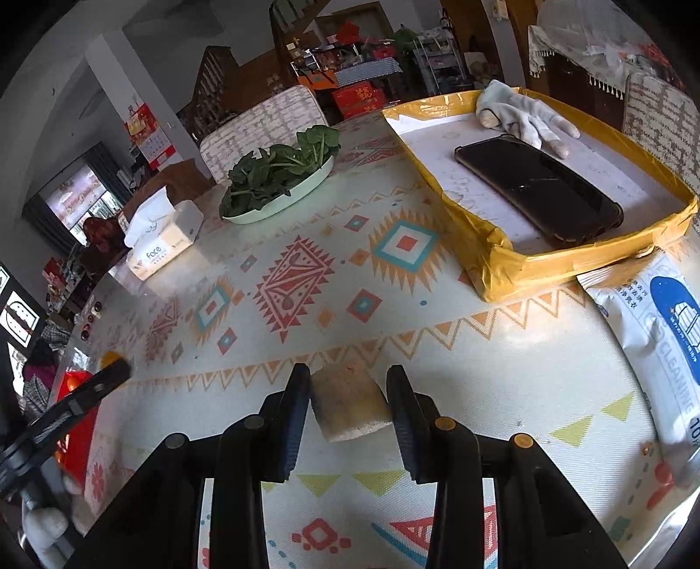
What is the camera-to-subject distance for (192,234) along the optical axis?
1.191ft

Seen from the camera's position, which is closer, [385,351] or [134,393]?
[385,351]

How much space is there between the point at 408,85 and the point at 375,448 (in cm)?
388.7

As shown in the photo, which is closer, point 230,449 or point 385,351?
point 230,449

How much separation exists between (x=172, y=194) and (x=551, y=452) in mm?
1061

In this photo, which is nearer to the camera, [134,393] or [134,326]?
[134,393]

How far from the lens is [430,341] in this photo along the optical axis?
0.439ft

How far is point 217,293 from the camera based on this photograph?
0.24 m

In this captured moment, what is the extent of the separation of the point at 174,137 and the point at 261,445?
287.2cm

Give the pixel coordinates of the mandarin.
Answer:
(110,359)

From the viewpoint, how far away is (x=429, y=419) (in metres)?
0.08

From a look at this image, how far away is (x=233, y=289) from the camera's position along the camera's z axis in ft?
0.77

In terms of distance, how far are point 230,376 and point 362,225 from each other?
0.16 meters

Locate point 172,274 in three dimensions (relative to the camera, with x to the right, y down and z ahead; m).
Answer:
(-0.254, -0.041, 0.333)

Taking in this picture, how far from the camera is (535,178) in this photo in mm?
152

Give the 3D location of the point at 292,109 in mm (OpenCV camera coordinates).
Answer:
(-158, -577, 640)

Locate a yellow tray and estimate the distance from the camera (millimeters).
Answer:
(540, 273), 99 millimeters

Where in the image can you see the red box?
[81,420]

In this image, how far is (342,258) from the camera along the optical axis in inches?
7.87

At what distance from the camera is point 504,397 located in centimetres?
10.1
